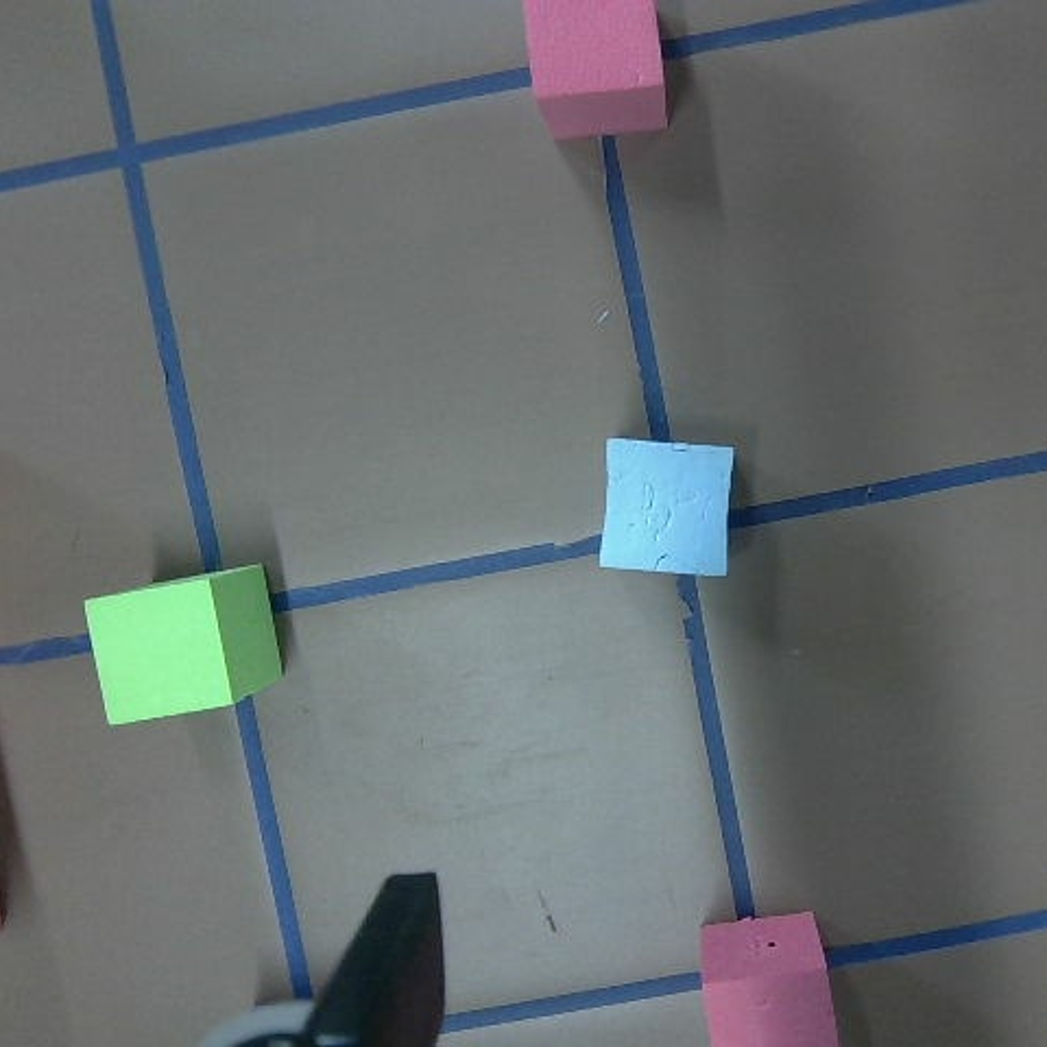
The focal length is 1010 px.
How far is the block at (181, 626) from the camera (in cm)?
47.0
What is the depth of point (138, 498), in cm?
52.7
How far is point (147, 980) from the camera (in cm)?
54.4
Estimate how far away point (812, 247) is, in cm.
51.4
